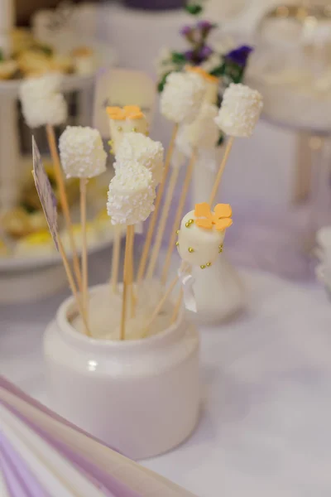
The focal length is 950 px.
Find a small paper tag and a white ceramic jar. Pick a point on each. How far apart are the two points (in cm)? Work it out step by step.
Small paper tag: pixel (45, 192), depth ≈ 57.5 cm
White ceramic jar: pixel (125, 384), depth ≈ 61.4 cm
Difference across the image ≈ 13.1 cm
Depth difference = 61.4 - 57.5 = 3.9 cm
Straight-line distance = √(difference across the image² + depth difference²) = √(13.1² + 3.9²) = 13.7 cm
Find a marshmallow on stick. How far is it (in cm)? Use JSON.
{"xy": [50, 116], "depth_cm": 64.3}
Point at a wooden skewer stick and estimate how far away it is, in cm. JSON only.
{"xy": [63, 200], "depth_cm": 65.7}
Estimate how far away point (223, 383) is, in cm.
74.2
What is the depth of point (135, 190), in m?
0.528
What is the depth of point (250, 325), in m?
0.831
